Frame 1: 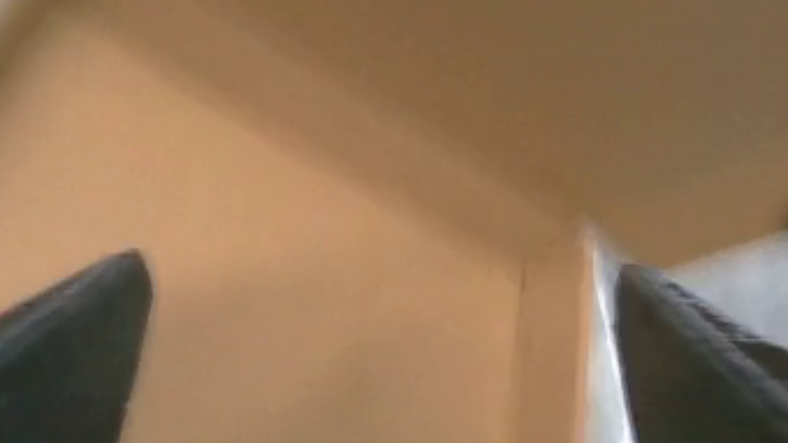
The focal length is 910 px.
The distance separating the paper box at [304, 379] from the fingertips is thirteen centimetres.
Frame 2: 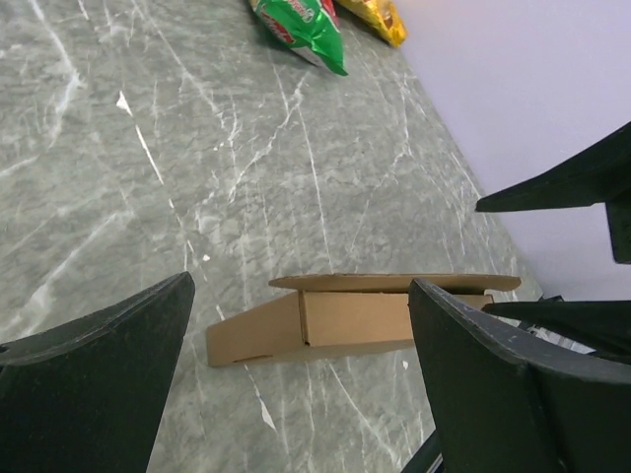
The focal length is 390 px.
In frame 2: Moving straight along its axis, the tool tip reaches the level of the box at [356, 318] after three centimetres.
